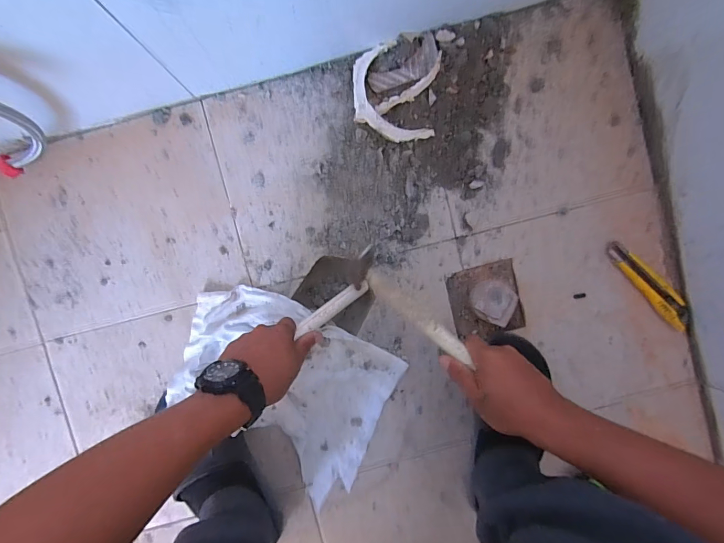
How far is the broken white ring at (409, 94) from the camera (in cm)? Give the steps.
Edge pixels: (394, 39), (395, 142)
Real size across the line of sight ≈ 13.7 cm
Size in the image = sqrt((395 - 394)^2 + (142 - 39)^2) = 103 px
Focal length ≈ 390 px
Depth = focal length * real size / size in the image = 390 * 13.7 / 103 = 51.9 cm
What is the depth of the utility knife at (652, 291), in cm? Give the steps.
Edge pixels: (608, 242), (687, 328)
Real size across the line of sight ≈ 16.5 cm
Size in the image = sqrt((687 - 608)^2 + (328 - 242)^2) = 117 px
Depth = focal length * real size / size in the image = 390 * 16.5 / 117 = 55.0 cm
